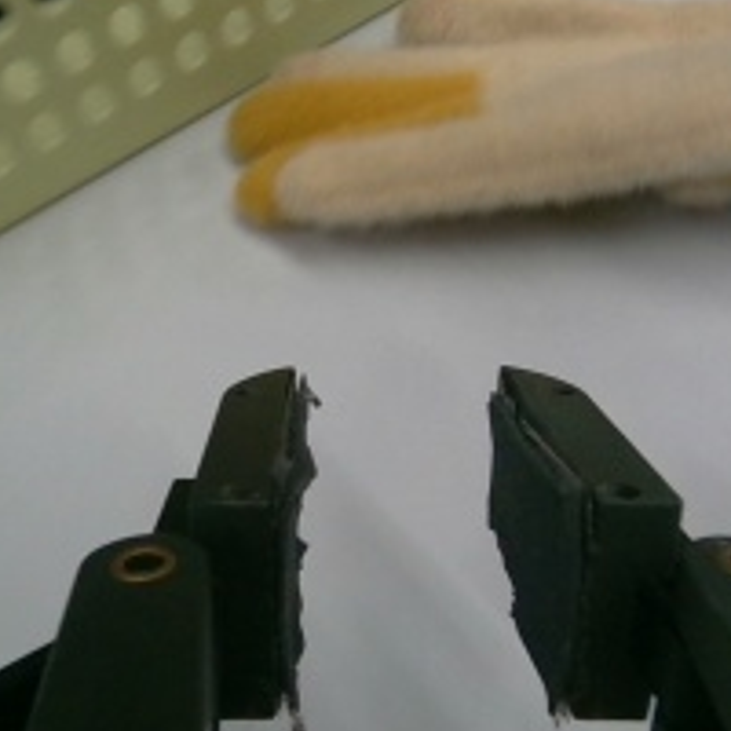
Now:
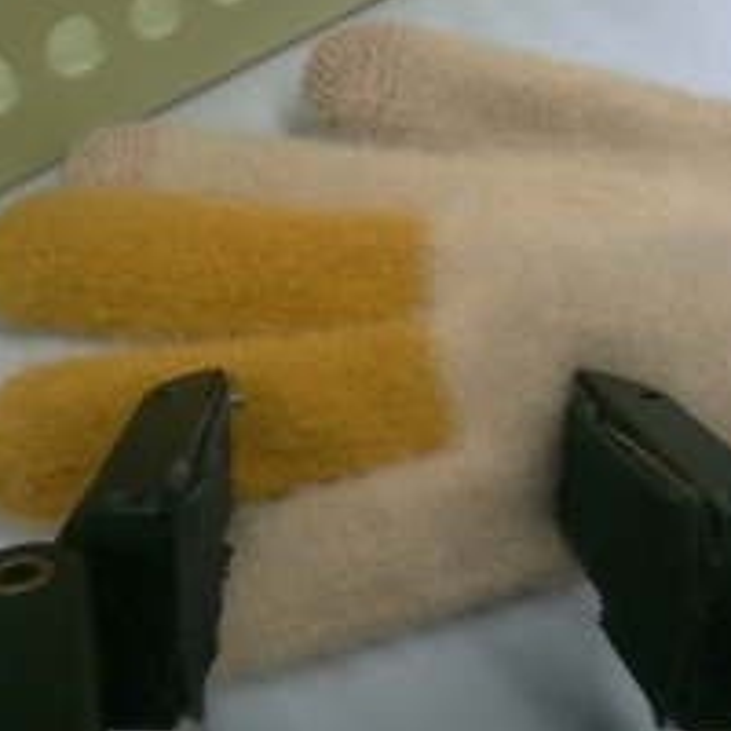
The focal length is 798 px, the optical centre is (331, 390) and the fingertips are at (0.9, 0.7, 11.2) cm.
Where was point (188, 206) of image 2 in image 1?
[344, 81]
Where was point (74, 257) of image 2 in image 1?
[283, 111]
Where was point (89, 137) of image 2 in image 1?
[283, 59]
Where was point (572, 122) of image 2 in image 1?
[562, 23]
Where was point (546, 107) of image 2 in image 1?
[545, 16]
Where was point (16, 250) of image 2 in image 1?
[251, 111]
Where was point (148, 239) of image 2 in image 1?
[325, 96]
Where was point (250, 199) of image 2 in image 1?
[380, 75]
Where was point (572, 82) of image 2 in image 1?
[559, 0]
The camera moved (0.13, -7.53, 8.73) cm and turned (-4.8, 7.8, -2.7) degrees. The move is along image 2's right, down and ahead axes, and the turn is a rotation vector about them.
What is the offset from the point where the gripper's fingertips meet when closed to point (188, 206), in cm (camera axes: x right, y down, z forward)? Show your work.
Same point in image 1: (344, 81)
Lens distortion: small
Without the rotation = (344, 81) rotated by (4.8, -7.8, 2.7) degrees = (250, -2)
Disparity in y = -2 - 206 = -208 px
Pixels from centre = -2 - 390 = -392 px
Depth = (focal length * move down - pixels from centre * move ahead) / disparity = (798 * (-7.53) - (-392) * 8.73) / (-208) = (-6008.94 - (-3422.16)) / (-208) = -2586.78 / (-208) = 12.4 cm
Right of the camera = (x - centre x) * depth / focal length = (188 - 331) * 12.4 / 798 = -2.2 cm
Down from the camera = (y - centre y) * depth / focal length = (206 - 390) * 12.4 / 798 = -2.9 cm
Offset = (right, down, depth) - fingertips = (-2.2, -2.9, 12.4) - (0.9, 0.7, 11.2) = (-3.1, -3.6, 1.2) cm
Between the fingers? no
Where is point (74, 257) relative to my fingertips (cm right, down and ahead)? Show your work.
Same point in image 1: (283, 111)
Lens distortion: small
Without the rotation = (283, 111) rotated by (4.8, -7.8, 2.7) degrees = (184, 23)
Disparity in y = 23 - 257 = -234 px
Pixels from centre = 23 - 390 = -367 px
Depth = (focal length * move down - pixels from centre * move ahead) / disparity = (798 * (-7.53) - (-367) * 8.73) / (-234) = (-6008.94 - (-3203.91)) / (-234) = -2805.03 / (-234) = 12.0 cm
Right of the camera = (x - centre x) * depth / focal length = (74 - 331) * 12.0 / 798 = -3.9 cm
Down from the camera = (y - centre y) * depth / focal length = (257 - 390) * 12.0 / 798 = -2.0 cm
Offset = (right, down, depth) - fingertips = (-3.9, -2.0, 12.0) - (0.9, 0.7, 11.2) = (-4.8, -2.7, 0.8) cm
Between the fingers? no
